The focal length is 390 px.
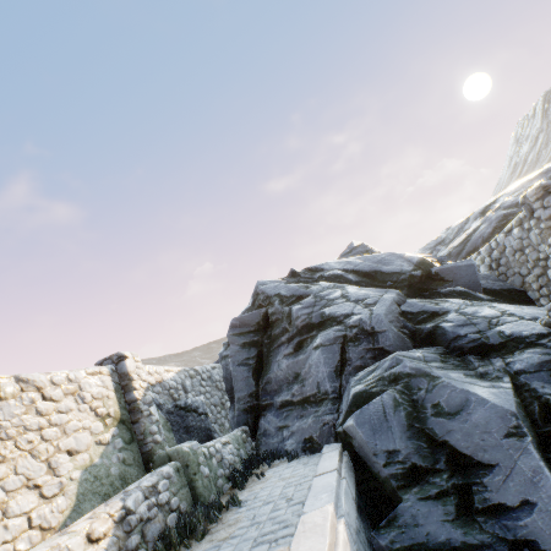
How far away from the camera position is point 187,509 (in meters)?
5.81

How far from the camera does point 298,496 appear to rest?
17.3 ft

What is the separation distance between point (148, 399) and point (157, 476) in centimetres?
206

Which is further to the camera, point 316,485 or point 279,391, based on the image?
point 279,391

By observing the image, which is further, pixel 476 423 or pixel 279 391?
pixel 279 391

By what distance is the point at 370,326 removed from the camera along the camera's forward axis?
8256mm

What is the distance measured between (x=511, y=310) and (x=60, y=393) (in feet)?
27.6

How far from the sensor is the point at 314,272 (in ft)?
38.7

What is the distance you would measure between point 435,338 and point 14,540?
297 inches

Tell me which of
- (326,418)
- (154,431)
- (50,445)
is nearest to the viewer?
(50,445)

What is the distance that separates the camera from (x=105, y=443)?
6.00 m

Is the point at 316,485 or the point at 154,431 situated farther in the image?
the point at 154,431

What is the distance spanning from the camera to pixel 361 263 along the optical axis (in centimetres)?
1123

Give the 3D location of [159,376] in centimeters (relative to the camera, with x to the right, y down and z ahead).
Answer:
(-267, 236, 871)

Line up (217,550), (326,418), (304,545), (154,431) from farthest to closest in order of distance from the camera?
(326,418) → (154,431) → (217,550) → (304,545)

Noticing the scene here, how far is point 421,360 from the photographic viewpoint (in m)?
7.17

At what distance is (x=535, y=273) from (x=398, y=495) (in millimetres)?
5553

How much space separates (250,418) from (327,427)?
3438 millimetres

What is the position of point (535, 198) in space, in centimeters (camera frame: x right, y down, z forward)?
(474, -134, 759)

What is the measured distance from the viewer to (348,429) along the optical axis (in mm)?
6679

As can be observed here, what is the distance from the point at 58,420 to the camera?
5291 mm

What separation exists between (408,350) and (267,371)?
3837mm

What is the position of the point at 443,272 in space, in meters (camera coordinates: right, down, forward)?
(4.03, -0.01, 9.71)
